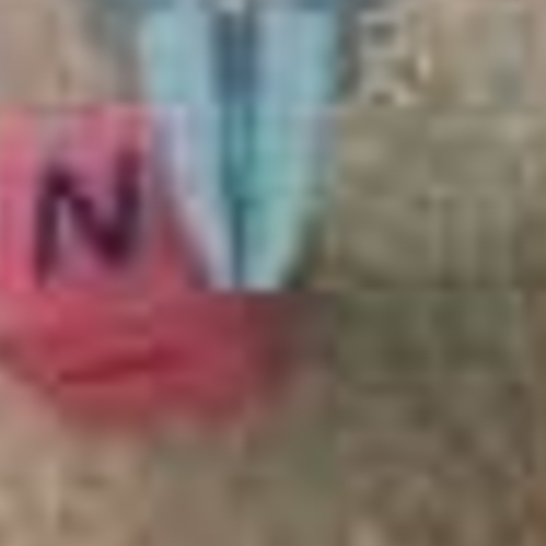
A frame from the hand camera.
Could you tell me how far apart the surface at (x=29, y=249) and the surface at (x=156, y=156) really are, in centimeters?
2 cm
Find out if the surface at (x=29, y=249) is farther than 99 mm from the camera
Yes
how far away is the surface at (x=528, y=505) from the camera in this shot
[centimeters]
18 cm
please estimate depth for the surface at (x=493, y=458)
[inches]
7 in
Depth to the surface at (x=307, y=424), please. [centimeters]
19 cm
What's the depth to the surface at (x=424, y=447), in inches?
7 in
